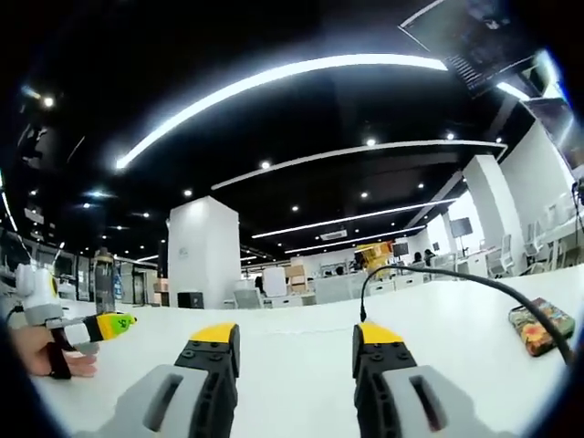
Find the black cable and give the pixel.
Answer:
(500, 286)

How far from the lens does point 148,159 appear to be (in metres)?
2.363

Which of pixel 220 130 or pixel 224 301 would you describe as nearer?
pixel 220 130

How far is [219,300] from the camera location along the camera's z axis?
9.203ft

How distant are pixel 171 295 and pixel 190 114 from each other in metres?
2.900

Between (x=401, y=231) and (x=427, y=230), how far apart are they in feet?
3.543

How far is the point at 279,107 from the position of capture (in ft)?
7.013

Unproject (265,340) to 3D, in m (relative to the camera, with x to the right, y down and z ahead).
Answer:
(-0.071, 0.260, 0.403)

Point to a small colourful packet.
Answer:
(537, 327)

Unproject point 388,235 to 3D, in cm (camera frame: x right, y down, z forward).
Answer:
(310.4, 13.1, 588.3)

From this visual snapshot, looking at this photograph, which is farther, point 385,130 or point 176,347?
point 385,130

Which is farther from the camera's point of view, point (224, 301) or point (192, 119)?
point (224, 301)

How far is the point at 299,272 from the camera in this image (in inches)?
129.09

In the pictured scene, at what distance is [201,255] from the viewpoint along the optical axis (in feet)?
9.319

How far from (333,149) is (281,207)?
7.202ft

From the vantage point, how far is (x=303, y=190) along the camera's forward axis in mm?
4222

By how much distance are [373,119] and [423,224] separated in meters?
4.715

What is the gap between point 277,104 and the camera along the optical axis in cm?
208.6

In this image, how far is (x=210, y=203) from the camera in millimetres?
3123
